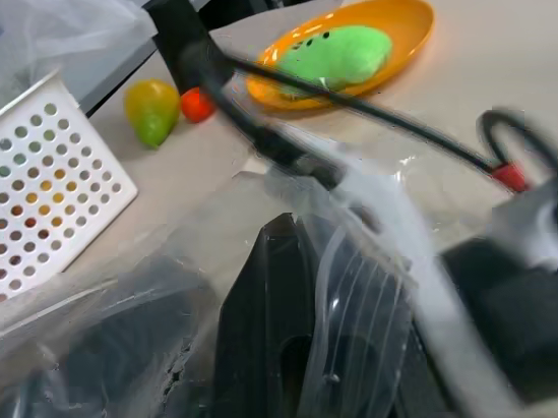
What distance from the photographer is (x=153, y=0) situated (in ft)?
1.56

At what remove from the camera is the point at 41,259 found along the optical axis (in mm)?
347

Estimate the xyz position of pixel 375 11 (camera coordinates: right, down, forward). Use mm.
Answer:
(110, -227, 462)

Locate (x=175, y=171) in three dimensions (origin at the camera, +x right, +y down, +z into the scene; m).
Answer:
(-0.109, -0.039, 0.415)

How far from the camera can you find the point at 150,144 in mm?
467

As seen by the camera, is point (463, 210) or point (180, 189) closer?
point (463, 210)

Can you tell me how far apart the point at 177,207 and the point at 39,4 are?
198mm

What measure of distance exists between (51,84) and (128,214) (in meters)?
0.13

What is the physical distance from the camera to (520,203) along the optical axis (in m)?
0.11

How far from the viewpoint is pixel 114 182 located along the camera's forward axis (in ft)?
1.26

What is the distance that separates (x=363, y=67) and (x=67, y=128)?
26.1 cm

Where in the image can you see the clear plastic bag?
(62, 300)

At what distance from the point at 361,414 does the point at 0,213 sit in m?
0.35

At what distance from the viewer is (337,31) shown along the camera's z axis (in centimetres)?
35.9

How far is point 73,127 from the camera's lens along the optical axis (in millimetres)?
347

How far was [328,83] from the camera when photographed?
1.153 feet

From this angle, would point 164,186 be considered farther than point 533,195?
Yes

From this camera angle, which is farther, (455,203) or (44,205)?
(44,205)
